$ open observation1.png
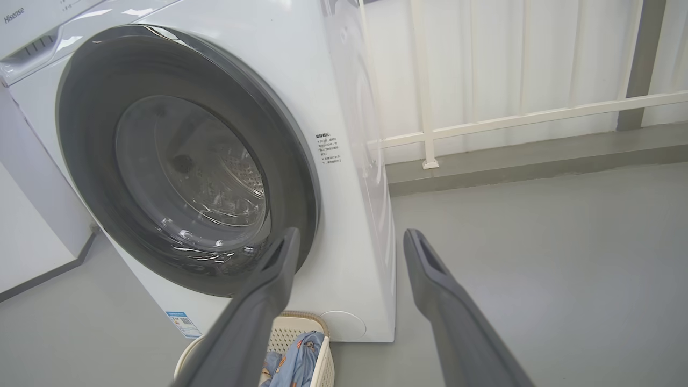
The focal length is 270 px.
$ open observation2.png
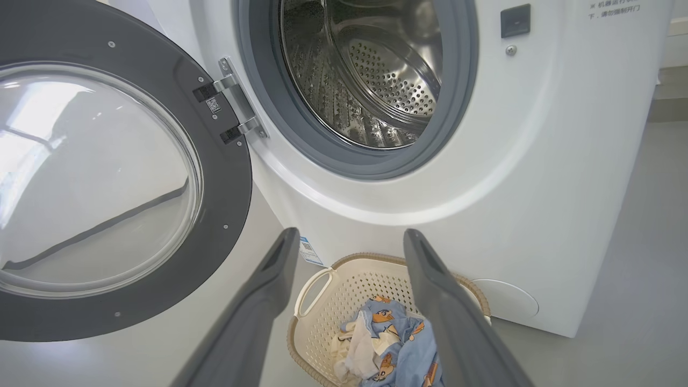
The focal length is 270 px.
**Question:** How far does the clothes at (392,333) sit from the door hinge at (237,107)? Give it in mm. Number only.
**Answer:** 474

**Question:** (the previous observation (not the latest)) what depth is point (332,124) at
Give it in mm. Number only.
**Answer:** 383

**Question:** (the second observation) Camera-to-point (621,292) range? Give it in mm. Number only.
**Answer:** 451

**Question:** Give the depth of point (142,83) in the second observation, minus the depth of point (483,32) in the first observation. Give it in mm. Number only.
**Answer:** -689

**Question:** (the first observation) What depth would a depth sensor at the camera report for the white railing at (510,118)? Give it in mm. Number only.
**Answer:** 1180

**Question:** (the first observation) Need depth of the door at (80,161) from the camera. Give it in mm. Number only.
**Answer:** 478

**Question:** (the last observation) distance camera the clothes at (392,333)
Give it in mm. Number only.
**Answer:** 437

